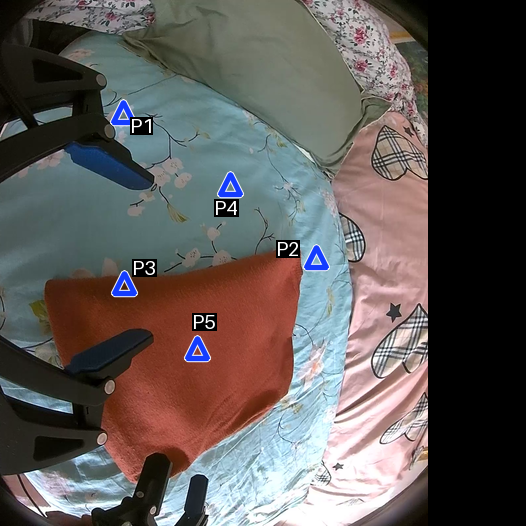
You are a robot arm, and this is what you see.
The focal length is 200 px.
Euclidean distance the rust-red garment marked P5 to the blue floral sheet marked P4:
23.8 centimeters.
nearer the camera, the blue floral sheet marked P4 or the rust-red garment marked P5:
The rust-red garment.
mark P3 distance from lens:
16.8 centimeters.
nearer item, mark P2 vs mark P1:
Mark P1.
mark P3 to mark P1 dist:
22.4 centimeters.
